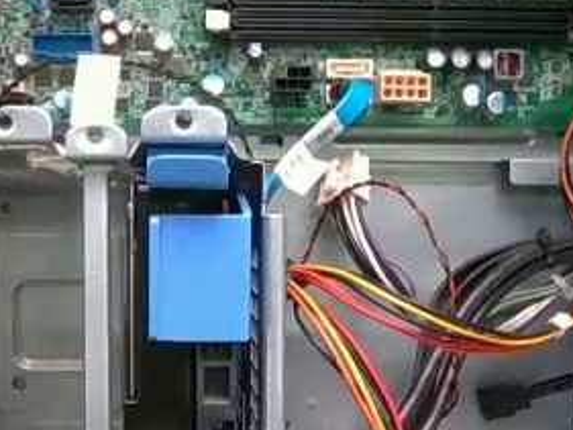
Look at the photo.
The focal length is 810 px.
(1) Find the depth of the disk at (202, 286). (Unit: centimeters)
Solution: 16.4
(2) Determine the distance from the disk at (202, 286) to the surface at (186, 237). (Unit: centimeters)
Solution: 1.1
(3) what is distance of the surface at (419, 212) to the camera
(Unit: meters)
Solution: 0.322
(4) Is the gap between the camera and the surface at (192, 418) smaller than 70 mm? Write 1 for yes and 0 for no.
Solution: 0
